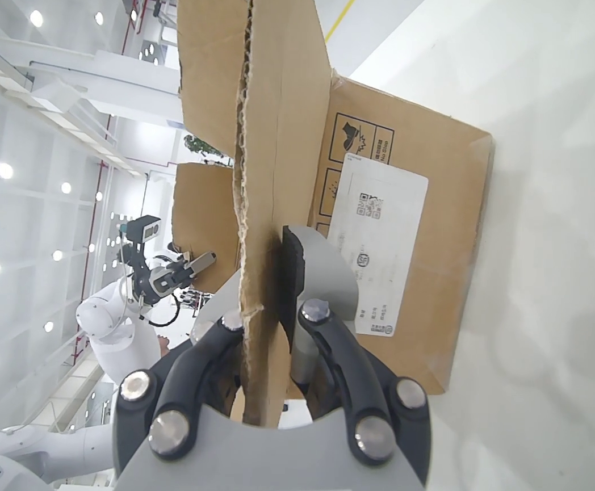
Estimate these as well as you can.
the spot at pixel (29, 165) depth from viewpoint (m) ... 5.193
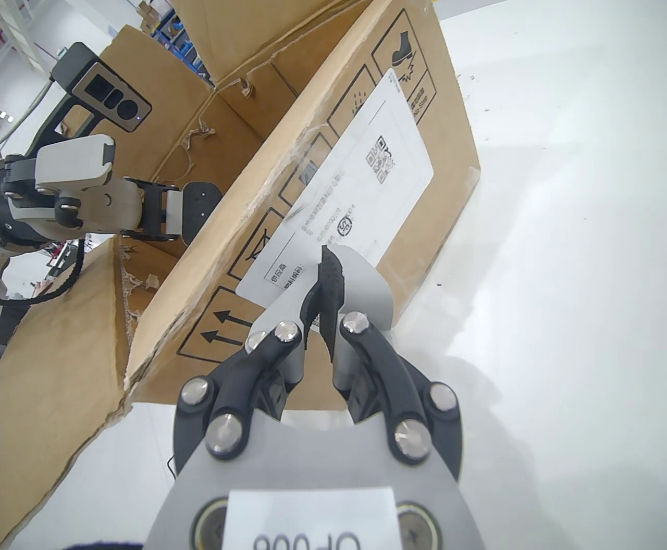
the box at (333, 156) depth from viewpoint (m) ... 0.119
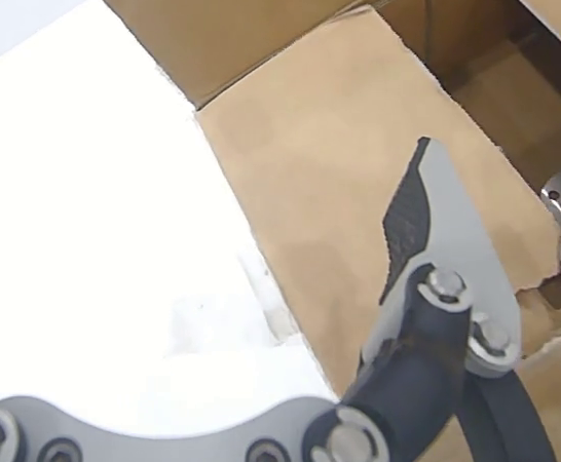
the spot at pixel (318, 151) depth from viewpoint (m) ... 0.269
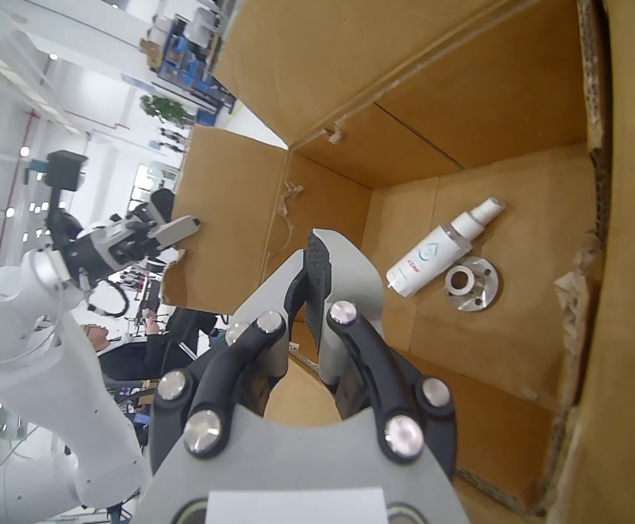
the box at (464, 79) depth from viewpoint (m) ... 0.180
